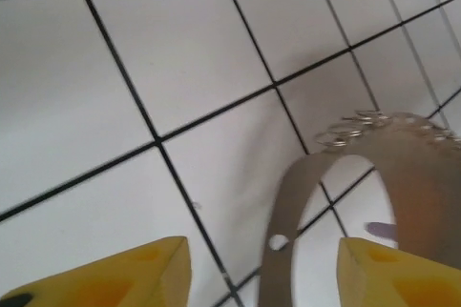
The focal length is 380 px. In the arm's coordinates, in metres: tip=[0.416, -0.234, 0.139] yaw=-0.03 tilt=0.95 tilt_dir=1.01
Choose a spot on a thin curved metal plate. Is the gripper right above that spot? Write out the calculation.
Thin curved metal plate: at (427, 176)
Going straight down, the gripper lands at: (118, 246)
Error right in the picture ≈ 0.151 m
Error up in the picture ≈ 0.039 m
Picture right, in the arm's axes = (cos(yaw), sin(yaw)) = (cos(-0.03), sin(-0.03)) = (1.000, -0.030)
Picture up, in the arm's axes = (-sin(yaw), cos(yaw)) = (0.030, 1.000)
Move = error right · picture right + error up · picture up = 0.151 · (1.000, -0.030) + 0.039 · (0.030, 1.000) = (0.152, 0.034) m
Goal = tip + move = (0.416, -0.234) + (0.152, 0.034) = (0.568, -0.200) m
Length of the move = √(0.152² + 0.034²) = 0.156 m
Lined up (within 0.02 m)? 0.156 ≥ 0.02, so no
